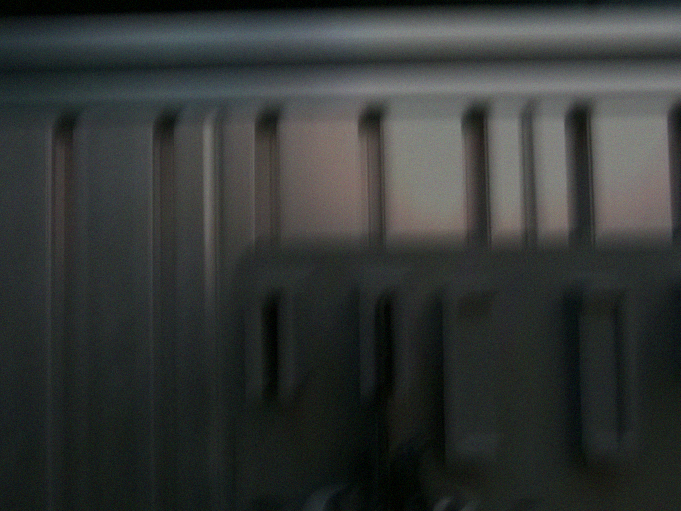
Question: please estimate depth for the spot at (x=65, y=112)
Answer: Measured from the camera, the spot at (x=65, y=112) is 18.1 centimeters away.

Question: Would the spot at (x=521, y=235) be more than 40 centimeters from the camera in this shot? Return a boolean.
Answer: false

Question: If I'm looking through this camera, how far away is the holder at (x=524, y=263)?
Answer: By my estimate, the holder at (x=524, y=263) is 17.0 centimeters from the camera.

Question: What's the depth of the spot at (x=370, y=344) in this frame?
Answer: The image puts the spot at (x=370, y=344) at a depth of 15.0 centimeters.

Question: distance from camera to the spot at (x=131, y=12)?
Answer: The z-distance from the camera to the spot at (x=131, y=12) is 104.9 centimeters.

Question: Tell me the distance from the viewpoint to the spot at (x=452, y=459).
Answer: Along the camera's viewing axis, the spot at (x=452, y=459) is 15.6 centimeters out.

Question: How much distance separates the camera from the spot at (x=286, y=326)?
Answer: The camera sees the spot at (x=286, y=326) at a depth of 14.9 centimeters.

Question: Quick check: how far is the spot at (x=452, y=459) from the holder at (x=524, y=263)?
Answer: The spot at (x=452, y=459) and the holder at (x=524, y=263) sit about 7.3 centimeters from each other.

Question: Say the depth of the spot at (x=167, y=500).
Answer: In this image, the depth of the spot at (x=167, y=500) is roughly 17.3 centimeters.

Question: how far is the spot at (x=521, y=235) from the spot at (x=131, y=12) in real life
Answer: The segment joining the spot at (x=131, y=12) and the spot at (x=521, y=235) has a length of 115.4 centimeters.

